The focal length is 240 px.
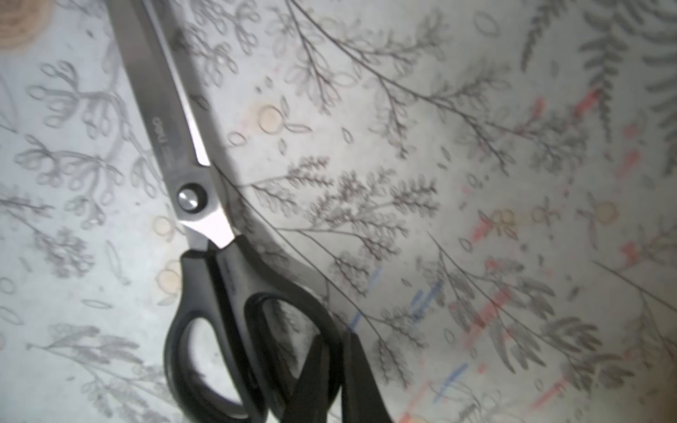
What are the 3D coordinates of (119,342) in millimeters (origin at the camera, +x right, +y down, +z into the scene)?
(-86, 48, 94)

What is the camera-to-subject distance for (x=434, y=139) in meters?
0.087

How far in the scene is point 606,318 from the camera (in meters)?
0.100

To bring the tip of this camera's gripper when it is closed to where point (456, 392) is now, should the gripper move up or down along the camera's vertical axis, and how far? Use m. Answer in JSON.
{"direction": "down", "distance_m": 0.022}

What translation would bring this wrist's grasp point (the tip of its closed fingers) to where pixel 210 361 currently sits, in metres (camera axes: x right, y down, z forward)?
(-0.051, 0.006, 0.001)

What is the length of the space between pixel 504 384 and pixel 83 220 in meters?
0.180

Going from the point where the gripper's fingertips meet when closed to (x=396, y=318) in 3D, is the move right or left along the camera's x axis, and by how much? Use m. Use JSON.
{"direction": "right", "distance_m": 0.024}

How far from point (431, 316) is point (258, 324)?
2.69 inches

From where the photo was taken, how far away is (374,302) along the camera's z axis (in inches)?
3.75

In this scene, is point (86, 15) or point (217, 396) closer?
point (86, 15)

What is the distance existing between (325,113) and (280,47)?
0.025m

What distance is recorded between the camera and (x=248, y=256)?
82mm

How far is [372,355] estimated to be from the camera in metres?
0.098

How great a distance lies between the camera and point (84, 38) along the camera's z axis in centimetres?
7.9

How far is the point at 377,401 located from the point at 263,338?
46mm

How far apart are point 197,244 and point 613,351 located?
17.5cm

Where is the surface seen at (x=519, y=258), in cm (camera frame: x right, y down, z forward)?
(7.4, 1.7, 9.5)

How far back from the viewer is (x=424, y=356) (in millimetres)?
99

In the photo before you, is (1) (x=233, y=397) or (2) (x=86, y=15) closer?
(2) (x=86, y=15)

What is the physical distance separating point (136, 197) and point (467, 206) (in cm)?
12.4

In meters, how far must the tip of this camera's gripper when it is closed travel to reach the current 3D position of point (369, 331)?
0.015

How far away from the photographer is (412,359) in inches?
3.91

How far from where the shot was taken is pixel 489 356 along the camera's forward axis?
0.329 ft

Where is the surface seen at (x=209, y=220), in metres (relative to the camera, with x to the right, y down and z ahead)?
(-0.043, 0.003, 0.081)
